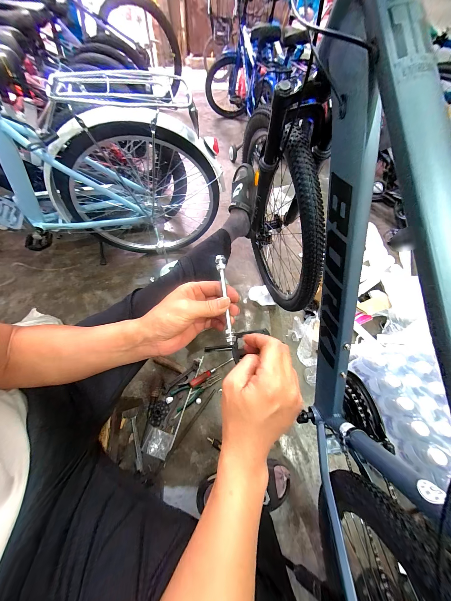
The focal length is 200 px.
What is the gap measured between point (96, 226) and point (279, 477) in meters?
1.074

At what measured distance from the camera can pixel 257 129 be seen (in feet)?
1.976

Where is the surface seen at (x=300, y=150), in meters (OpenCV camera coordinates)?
(0.158, -0.315, 0.427)

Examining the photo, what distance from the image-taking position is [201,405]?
72.7cm

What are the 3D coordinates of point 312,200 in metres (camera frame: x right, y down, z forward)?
(0.186, -0.213, 0.434)

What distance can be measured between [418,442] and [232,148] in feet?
6.045

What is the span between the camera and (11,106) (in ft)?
2.480

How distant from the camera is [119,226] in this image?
32.44 inches

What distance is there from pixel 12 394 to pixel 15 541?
0.174m

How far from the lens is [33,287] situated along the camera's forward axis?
3.070 feet

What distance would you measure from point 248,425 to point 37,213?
0.986 m

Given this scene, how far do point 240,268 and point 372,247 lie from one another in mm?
701

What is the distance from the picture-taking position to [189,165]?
0.717 metres

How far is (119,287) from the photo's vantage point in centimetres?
94.6

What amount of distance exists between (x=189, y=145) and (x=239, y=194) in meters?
0.243

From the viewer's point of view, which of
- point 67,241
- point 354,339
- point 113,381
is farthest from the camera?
point 67,241

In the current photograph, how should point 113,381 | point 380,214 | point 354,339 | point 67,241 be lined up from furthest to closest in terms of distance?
1. point 380,214
2. point 67,241
3. point 354,339
4. point 113,381

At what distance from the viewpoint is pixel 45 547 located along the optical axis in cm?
24.7

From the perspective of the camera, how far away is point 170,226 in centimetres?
119.1

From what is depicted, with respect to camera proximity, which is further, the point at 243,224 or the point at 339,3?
the point at 243,224

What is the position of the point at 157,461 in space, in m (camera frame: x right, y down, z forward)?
(-0.212, 0.506, 0.640)

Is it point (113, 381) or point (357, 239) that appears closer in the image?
point (357, 239)
